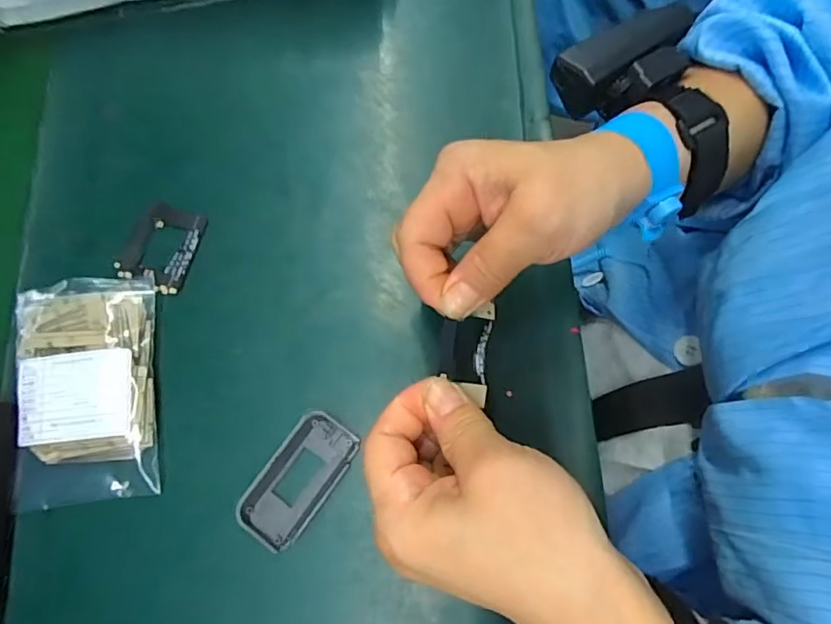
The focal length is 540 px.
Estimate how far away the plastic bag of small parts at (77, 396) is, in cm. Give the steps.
Edge pixels: (80, 278), (88, 502)
Actual size ≈ 13.3 cm
Size in the image = √((88 - 80)² + (502 - 278)²) = 224 px
Depth = focal length × actual size / size in the image = 540 × 13.3 / 224 = 32.1 cm
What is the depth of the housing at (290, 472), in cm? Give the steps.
Edge pixels: (340, 423), (254, 537)
Actual size ≈ 8.2 cm
Size in the image = √((340 - 254)² + (537 - 423)²) = 143 px
Depth = focal length × actual size / size in the image = 540 × 8.2 / 143 = 31.0 cm
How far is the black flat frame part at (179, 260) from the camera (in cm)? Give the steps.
Edge pixels: (190, 212), (158, 293)
Actual size ≈ 5.7 cm
Size in the image = √((190 - 158)² + (293 - 212)²) = 87 px
Depth = focal length × actual size / size in the image = 540 × 5.7 / 87 = 35.4 cm
